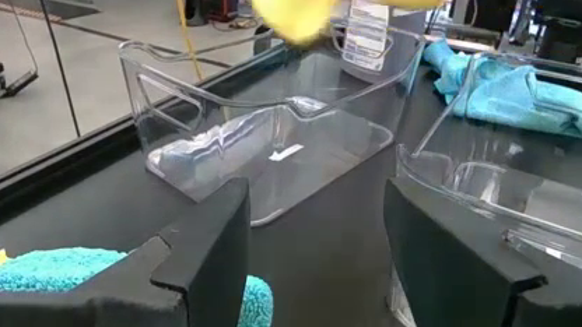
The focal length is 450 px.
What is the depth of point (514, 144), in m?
0.469
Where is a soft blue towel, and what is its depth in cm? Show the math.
Position in the image: (523, 102)
Endpoints: (519, 128), (535, 72)
Size in pixels = √((535 - 519)² + (128 - 72)²) = 58 px
Physical size ≈ 6.8 cm
Depth = focal length × physical size / size in pixels = 450 × 6.8 / 58 = 52.8 cm
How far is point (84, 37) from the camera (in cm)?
369.2
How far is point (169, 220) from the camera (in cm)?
34.5
